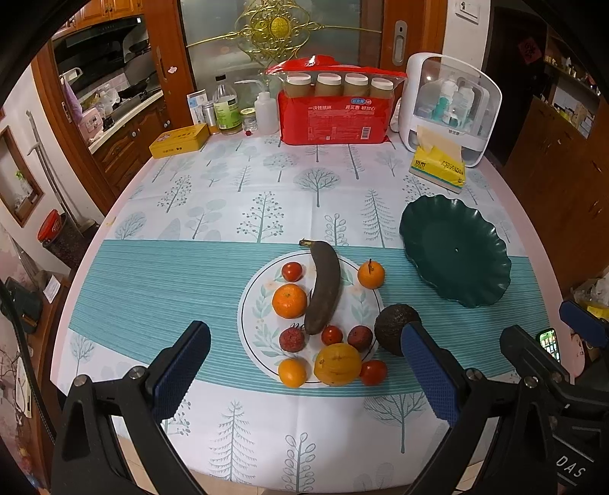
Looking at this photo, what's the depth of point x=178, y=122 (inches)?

Estimated at 25.5 inches.

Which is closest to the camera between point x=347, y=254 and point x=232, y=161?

Should be point x=347, y=254.

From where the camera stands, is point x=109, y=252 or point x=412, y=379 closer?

point x=412, y=379

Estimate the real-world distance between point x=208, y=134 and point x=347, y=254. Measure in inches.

About 23.0 inches apart.

